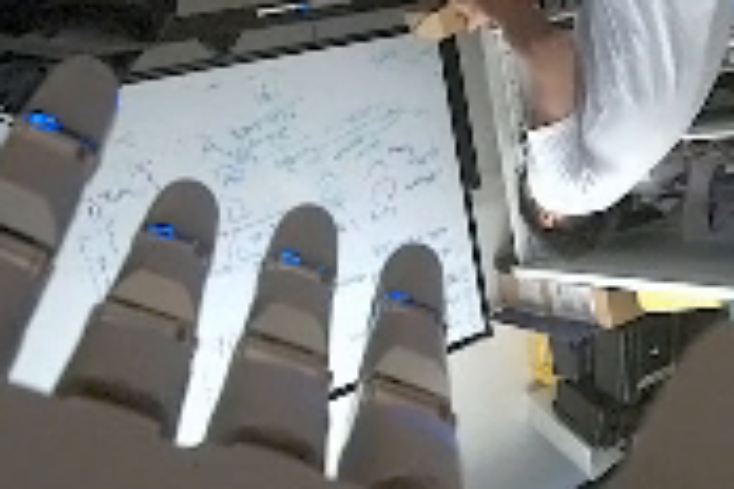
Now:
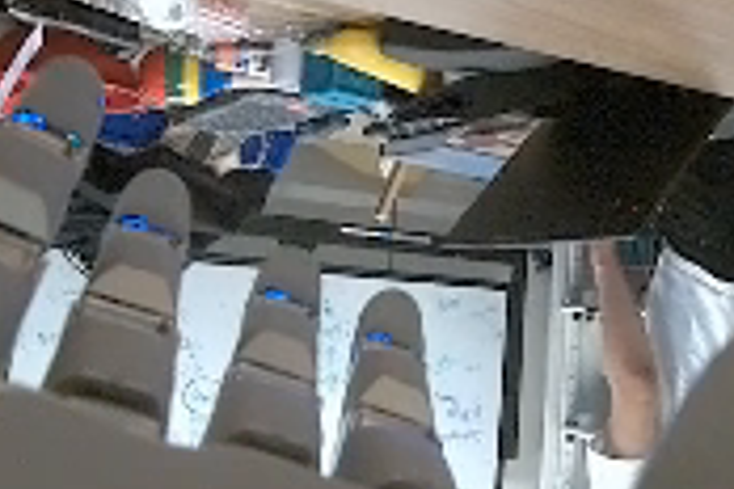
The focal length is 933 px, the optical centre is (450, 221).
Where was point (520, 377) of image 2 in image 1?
[469, 110]
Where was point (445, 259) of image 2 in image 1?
[369, 13]
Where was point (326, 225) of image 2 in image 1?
[239, 12]
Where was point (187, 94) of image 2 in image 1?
out of view
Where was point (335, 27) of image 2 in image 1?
out of view
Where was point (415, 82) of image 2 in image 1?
out of view
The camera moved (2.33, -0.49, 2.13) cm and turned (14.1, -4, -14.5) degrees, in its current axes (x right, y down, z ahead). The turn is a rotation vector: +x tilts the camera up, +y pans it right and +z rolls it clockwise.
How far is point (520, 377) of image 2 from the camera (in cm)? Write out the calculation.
In image 1: (469, 110)
Lens distortion: small, but non-square pixels can throw off triangulation
Depth by eye ~ 220.5 cm
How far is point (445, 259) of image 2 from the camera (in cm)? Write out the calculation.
In image 1: (369, 13)
Lens distortion: small, but non-square pixels can throw off triangulation
Depth by eye ~ 215.7 cm
